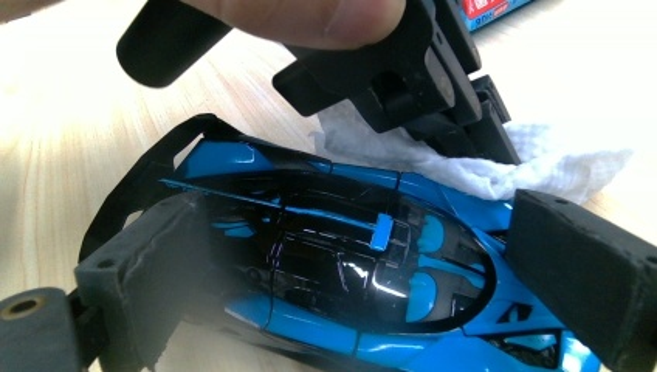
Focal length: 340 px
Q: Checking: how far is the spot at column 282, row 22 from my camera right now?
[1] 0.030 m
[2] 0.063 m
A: 2
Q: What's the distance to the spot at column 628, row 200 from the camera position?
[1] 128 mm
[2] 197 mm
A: 1
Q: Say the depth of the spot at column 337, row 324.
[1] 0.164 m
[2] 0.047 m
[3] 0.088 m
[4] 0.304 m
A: 3
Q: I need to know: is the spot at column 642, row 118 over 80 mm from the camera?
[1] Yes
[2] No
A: 1
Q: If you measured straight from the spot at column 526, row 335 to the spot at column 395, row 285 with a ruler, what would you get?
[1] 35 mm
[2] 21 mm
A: 1
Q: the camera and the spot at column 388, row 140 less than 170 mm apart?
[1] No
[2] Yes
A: 2
